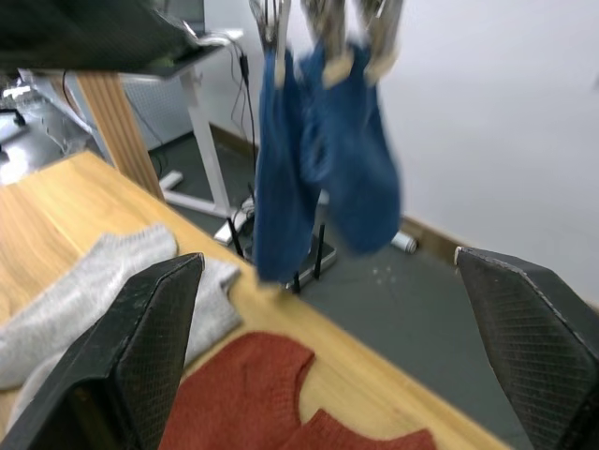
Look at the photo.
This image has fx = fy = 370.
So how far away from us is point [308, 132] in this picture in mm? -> 205 millimeters.
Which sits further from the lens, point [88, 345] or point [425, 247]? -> Point [425, 247].
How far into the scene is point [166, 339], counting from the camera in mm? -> 77 millimeters.
